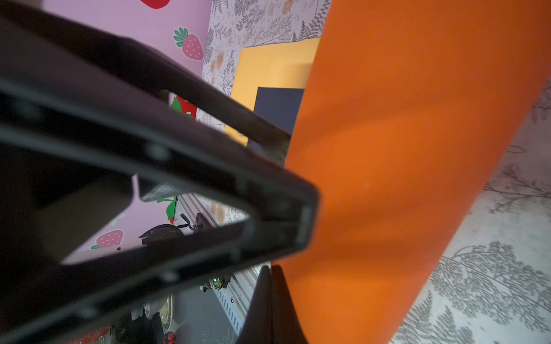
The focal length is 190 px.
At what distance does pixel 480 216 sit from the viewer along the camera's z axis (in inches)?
5.80

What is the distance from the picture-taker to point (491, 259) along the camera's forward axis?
0.143 metres

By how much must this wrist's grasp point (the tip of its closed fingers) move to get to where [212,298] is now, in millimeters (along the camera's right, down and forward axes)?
(-145, 243, 371)

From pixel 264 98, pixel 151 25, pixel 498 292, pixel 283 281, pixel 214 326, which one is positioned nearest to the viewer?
pixel 283 281

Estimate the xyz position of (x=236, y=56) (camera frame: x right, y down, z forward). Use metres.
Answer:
(-0.080, -0.235, 0.433)

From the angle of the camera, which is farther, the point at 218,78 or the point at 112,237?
the point at 112,237

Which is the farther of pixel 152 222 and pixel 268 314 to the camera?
pixel 152 222

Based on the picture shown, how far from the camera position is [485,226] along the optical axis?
14.5 cm

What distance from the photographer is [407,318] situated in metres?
0.180

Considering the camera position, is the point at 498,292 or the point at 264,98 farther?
the point at 264,98

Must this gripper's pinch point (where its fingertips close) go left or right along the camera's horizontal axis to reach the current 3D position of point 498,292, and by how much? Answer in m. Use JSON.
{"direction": "right", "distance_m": 0.164}

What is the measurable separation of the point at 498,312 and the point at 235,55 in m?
0.511

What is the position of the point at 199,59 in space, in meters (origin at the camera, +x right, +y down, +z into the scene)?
(-0.234, -0.330, 0.624)

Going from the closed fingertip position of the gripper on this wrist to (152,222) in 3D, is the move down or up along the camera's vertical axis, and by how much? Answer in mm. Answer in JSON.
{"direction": "down", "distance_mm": 128}

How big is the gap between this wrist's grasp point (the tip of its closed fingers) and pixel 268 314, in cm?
3.0

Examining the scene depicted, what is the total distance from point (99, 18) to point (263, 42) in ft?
1.409

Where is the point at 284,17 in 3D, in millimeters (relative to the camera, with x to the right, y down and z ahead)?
(21, -233, 319)

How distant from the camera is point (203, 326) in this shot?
49.9cm

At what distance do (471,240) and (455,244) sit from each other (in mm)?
10

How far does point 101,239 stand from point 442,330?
32.13 inches

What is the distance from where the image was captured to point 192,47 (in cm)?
60.6

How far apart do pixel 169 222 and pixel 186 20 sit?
0.639 m

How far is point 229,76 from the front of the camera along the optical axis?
452mm

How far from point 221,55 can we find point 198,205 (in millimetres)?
387

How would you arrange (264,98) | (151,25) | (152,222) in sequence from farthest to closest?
(152,222) > (151,25) > (264,98)

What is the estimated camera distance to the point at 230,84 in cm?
44.8

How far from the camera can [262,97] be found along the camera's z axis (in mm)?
235
